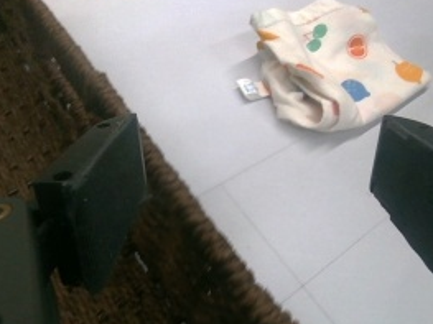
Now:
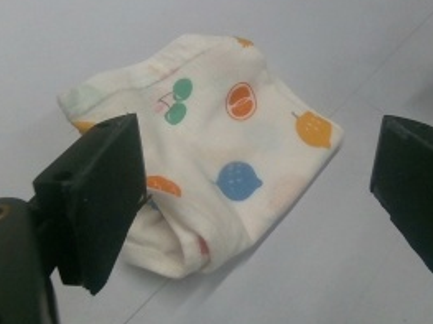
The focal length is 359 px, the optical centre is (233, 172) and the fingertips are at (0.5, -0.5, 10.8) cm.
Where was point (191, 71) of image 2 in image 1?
[327, 20]
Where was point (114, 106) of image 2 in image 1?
[281, 28]
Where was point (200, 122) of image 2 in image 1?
[329, 53]
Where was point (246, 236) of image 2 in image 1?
[360, 116]
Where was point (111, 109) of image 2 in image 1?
[280, 29]
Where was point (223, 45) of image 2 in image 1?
[349, 7]
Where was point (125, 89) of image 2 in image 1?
[288, 21]
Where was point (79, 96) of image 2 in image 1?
[263, 17]
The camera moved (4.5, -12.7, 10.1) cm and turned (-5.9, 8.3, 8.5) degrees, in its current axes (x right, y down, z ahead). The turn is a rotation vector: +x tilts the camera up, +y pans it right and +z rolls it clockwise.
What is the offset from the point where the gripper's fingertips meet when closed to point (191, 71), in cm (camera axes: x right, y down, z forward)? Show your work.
Match in image 1: (327, 20)
Lens distortion: small
Corrected for the turn = (327, 20) rotated by (5.9, -8.3, -8.5) degrees = (250, -30)
Shift in y = -30 − 71 = -101 px
Pixels from centre = -30 − 172 = -202 px
Depth = (focal length × move down − pixels from centre × move ahead) / shift = (359 × (-12.7) − (-202) × 10.1) / (-101) = (-4559.3 − (-2040.2)) / (-101) = -2519.1 / (-101) = 24.9 cm
Right of the camera = (x − centre x) × depth / focal length = (191 − 233) × 24.9 / 359 = -2.9 cm
Down from the camera = (y − centre y) × depth / focal length = (71 − 172) × 24.9 / 359 = -7.0 cm
From the fingertips = (right, down, depth) − fingertips = (-2.9, -7.0, 24.9) − (0.5, -0.5, 10.8) = (-3.4, -6.5, 14.1) cm
Would closing now pinch that exact spot? no
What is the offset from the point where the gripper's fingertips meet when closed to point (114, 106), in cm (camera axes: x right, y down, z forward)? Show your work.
Match in image 1: (281, 28)
Lens distortion: small
Corrected for the turn = (281, 28) rotated by (5.9, -8.3, -8.5) degrees = (204, -18)
Shift in y = -18 − 106 = -124 px
Pixels from centre = -18 − 172 = -190 px
Depth = (focal length × move down − pixels from centre × move ahead) / shift = (359 × (-12.7) − (-190) × 10.1) / (-124) = (-4559.3 − (-1919)) / (-124) = -2640.3 / (-124) = 21.3 cm
Right of the camera = (x − centre x) × depth / focal length = (114 − 233) × 21.3 / 359 = -7.1 cm
Down from the camera = (y − centre y) × depth / focal length = (106 − 172) × 21.3 / 359 = -3.9 cm
From the fingertips = (right, down, depth) − fingertips = (-7.1, -3.9, 21.3) − (0.5, -0.5, 10.8) = (-7.6, -3.4, 10.5) cm
Would closing now pinch that exact spot? no
